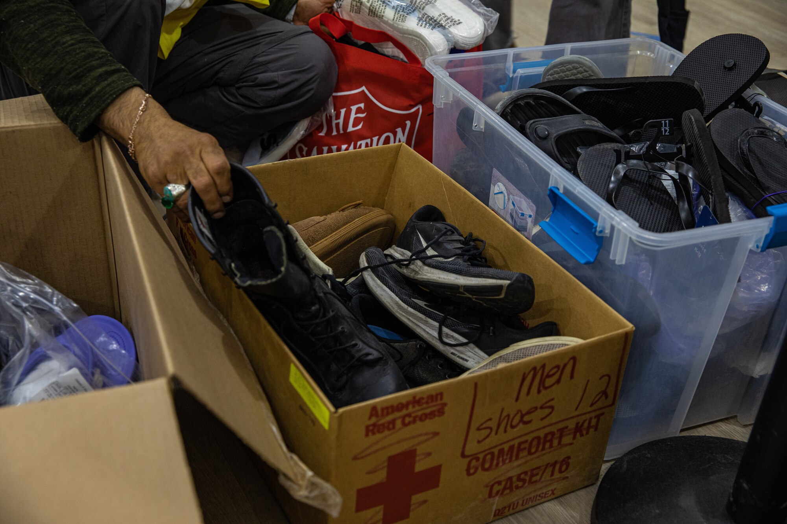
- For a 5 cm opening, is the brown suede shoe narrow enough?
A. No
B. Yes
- A.
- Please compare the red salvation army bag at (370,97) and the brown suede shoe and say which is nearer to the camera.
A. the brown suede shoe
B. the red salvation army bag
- A.
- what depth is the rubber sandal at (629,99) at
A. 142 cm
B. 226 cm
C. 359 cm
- A.
